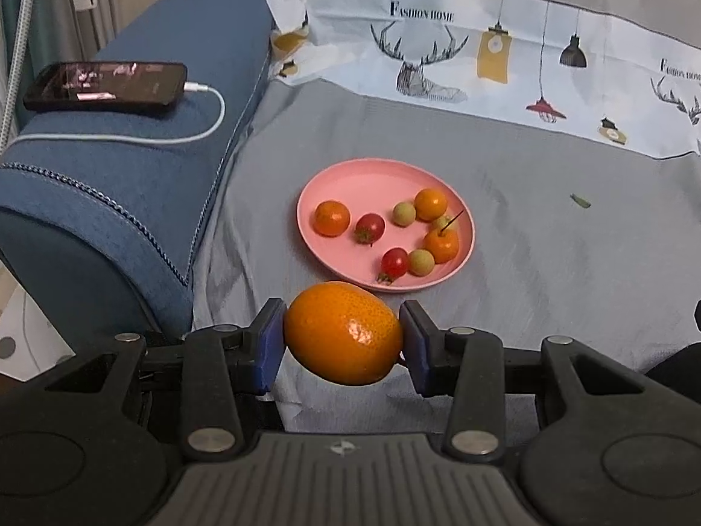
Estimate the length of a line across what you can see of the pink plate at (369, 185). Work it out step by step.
Physical size ≈ 19.9 cm
Opposite edges: (298, 225), (473, 225)
Size in pixels = 473 − 298 = 175 px
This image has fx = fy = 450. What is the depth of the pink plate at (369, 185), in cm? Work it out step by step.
Distance from the camera = focal length × physical size ÷ size in pixels = 450 × 19.9 ÷ 175 = 51.2 cm
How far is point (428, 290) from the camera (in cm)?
45.5
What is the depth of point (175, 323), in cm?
35.9
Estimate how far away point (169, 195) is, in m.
0.365
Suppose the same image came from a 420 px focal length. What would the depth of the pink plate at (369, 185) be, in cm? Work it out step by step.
Distance from the camera = focal length × physical size ÷ size in pixels = 420 × 19.9 ÷ 175 = 47.8 cm
